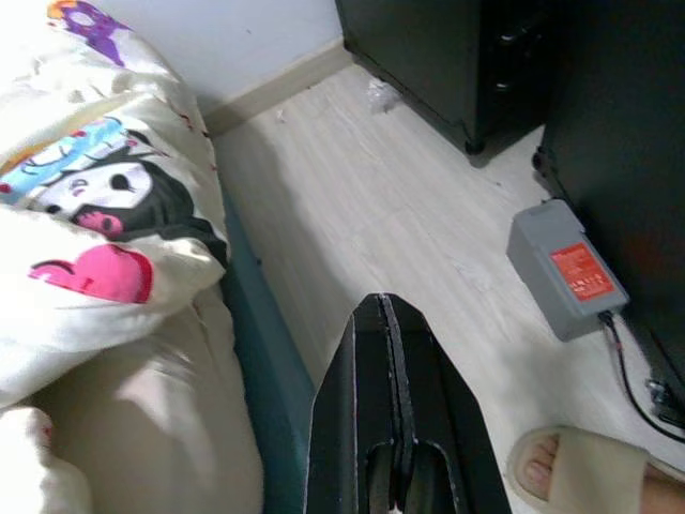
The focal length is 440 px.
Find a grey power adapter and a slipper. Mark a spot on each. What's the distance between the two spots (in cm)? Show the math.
Grey power adapter: pixel (572, 283), depth ≈ 59.7 cm
Slipper: pixel (597, 473), depth ≈ 54.4 cm
Gap in the image plane ≈ 23.6 cm
Depth gap = 59.7 − 54.4 = 5.3 cm
Distance = √(gap in the image plane² + depth gap²) = √(23.6² + 5.3²) = 24.2 cm
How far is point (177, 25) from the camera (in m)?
0.90
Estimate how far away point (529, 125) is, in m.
0.83
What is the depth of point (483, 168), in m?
0.88
